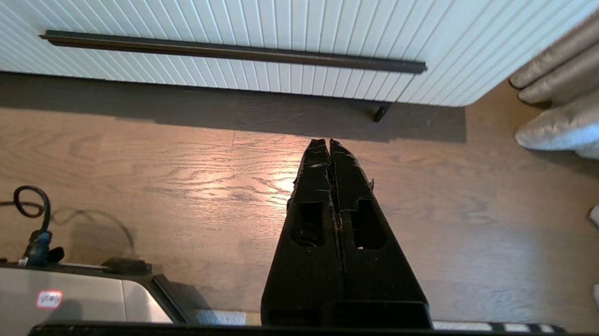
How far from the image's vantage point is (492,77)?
51.1 cm

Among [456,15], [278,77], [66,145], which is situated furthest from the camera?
[66,145]

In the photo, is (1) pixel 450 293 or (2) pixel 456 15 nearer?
(2) pixel 456 15

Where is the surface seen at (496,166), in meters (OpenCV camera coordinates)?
(0.462, -0.004, 0.720)

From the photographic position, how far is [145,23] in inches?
17.54

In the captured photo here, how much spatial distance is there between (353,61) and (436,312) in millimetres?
539

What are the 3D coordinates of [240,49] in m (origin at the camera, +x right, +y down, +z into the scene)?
(-0.091, -0.185, 0.477)

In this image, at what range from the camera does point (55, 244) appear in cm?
65.8

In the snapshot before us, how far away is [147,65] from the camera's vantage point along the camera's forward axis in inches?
21.85

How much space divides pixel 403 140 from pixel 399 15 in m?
0.385

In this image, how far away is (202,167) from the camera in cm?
70.7

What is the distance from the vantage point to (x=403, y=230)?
682 mm

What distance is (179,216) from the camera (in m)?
0.680

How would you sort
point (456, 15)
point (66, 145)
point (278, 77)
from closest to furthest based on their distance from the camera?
point (456, 15), point (278, 77), point (66, 145)

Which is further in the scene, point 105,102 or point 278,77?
point 105,102

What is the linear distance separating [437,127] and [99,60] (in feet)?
2.380

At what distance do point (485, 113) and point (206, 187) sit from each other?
0.691m

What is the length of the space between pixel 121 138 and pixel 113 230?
0.212m

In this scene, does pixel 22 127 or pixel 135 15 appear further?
pixel 22 127

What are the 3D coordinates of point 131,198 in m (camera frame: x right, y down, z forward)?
(-0.377, 0.069, 0.686)

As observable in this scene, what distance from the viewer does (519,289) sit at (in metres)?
0.660

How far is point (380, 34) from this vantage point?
0.427 meters

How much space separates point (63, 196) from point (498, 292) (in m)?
0.979
